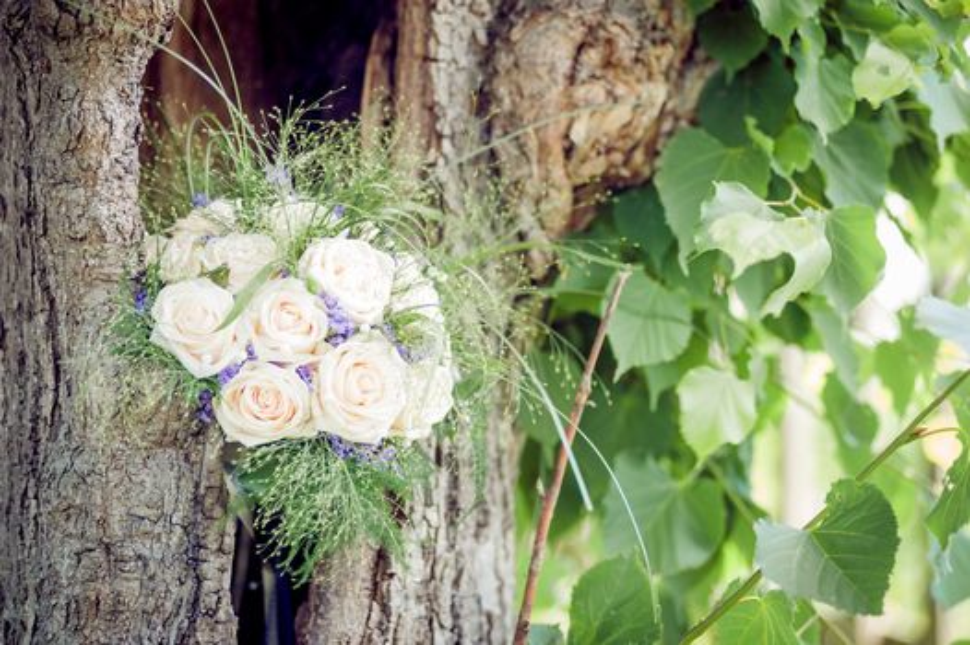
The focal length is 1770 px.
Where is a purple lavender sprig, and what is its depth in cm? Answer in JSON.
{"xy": [362, 452], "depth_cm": 123.7}
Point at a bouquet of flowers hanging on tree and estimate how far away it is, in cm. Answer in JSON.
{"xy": [307, 330], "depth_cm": 119.2}
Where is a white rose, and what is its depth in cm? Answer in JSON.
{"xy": [360, 389], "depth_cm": 118.8}
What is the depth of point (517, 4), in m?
1.472
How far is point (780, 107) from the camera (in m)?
1.509
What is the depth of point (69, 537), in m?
1.242
